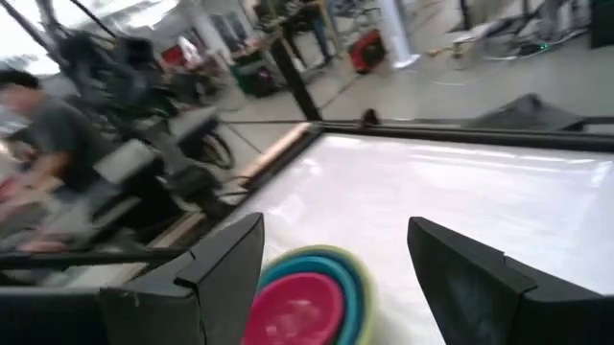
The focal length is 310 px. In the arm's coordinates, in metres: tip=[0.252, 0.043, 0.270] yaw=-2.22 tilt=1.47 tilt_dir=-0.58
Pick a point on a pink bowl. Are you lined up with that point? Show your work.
Pink bowl: at (297, 308)
Where the gripper would land if it went straight down: below the image
Error right in the image ≈ -0.149 m
Error up in the image ≈ 0.172 m
Image right, in the arm's axes = (cos(yaw), sin(yaw)) = (cos(-2.22), sin(-2.22)) = (-0.605, -0.797)
Image up, in the arm's axes = (-sin(yaw), cos(yaw)) = (0.797, -0.605)
Move = error right × image right + error up × image up = -0.149 × (-0.605, -0.797) + 0.172 × (0.797, -0.605) = (0.227, 0.015) m
Goal = tip + move = (0.252, 0.043) + (0.227, 0.015) = (0.479, 0.058) m
Distance to move = √(0.227² + 0.015²) = 0.227 m
Lined up (within 0.02 m)? 0.227 ≥ 0.02, so no
